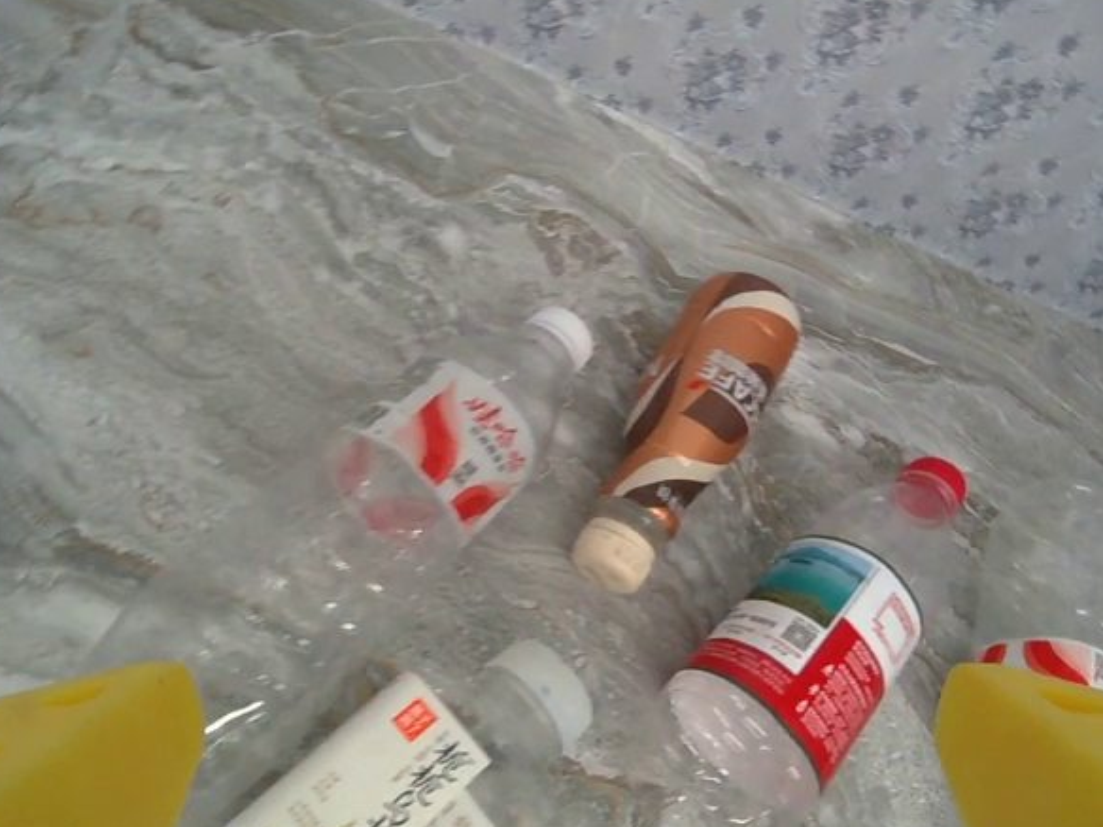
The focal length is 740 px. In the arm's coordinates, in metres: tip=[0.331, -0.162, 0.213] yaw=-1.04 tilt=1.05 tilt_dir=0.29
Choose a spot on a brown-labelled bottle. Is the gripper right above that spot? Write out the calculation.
Brown-labelled bottle: pixel (709, 389)
Spot straight below the gripper: (374, 807)
Error right in the image ≈ 0.121 m
Error up in the image ≈ 0.165 m
Image right, in the arm's axes = (cos(yaw), sin(yaw)) = (cos(-1.04), sin(-1.04)) = (0.506, -0.862)
Image up, in the arm's axes = (-sin(yaw), cos(yaw)) = (0.862, 0.506)
Move = error right × image right + error up × image up = 0.121 × (0.506, -0.862) + 0.165 × (0.862, 0.506) = (0.203, -0.021) m
Goal = tip + move = (0.331, -0.162) + (0.203, -0.021) = (0.534, -0.183) m
Length of the move = √(0.203² + (-0.021)²) = 0.204 m
Lined up (within 0.02 m)? 0.204 ≥ 0.02, so no
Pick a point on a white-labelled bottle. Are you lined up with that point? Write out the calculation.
White-labelled bottle: pixel (359, 786)
Spot straight below the gripper: (374, 807)
Error right in the image ≈ -0.004 m
Error up in the image ≈ 0.005 m
Image right, in the arm's axes = (cos(yaw), sin(yaw)) = (cos(-1.04), sin(-1.04)) = (0.506, -0.862)
Image up, in the arm's axes = (-sin(yaw), cos(yaw)) = (0.862, 0.506)
Move = error right × image right + error up × image up = -0.004 × (0.506, -0.862) + 0.005 × (0.862, 0.506) = (0.002, 0.006) m
Goal = tip + move = (0.331, -0.162) + (0.002, 0.006) = (0.333, -0.156) m
Length of the move = √(0.002² + 0.006²) = 0.006 m
Lined up (within 0.02 m)? 0.006 < 0.02, so yes
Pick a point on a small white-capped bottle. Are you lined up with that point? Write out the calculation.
Small white-capped bottle: pixel (444, 437)
Spot straight below the gripper: (374, 807)
Error right in the image ≈ 0.007 m
Error up in the image ≈ 0.112 m
Image right, in the arm's axes = (cos(yaw), sin(yaw)) = (cos(-1.04), sin(-1.04)) = (0.506, -0.862)
Image up, in the arm's axes = (-sin(yaw), cos(yaw)) = (0.862, 0.506)
Move = error right × image right + error up × image up = 0.007 × (0.506, -0.862) + 0.112 × (0.862, 0.506) = (0.100, 0.051) m
Goal = tip + move = (0.331, -0.162) + (0.100, 0.051) = (0.431, -0.111) m
Length of the move = √(0.100² + 0.051²) = 0.112 m
Lined up (within 0.02 m)? 0.112 ≥ 0.02, so no
